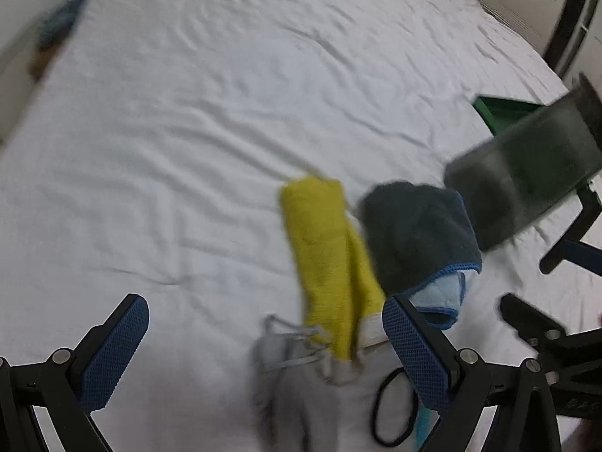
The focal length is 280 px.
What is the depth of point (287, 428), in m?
0.185
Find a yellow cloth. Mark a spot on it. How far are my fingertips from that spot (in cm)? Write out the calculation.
Where the fingertips would meet: at (262, 287), depth ≈ 13.1 cm
Yellow cloth: at (342, 291), depth ≈ 21.9 cm
Forward = object depth - fingertip depth = 21.9 - 13.1 = 8.8 cm
Right of the fingertips ≈ 6.8 cm
Down from the fingertips ≈ 2.9 cm
Straight-line distance = √(forward² + right² + down²) = √(8.8² + 6.8² + 2.9²) = 11.5 cm
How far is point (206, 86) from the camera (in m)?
0.371
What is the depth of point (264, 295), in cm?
24.3
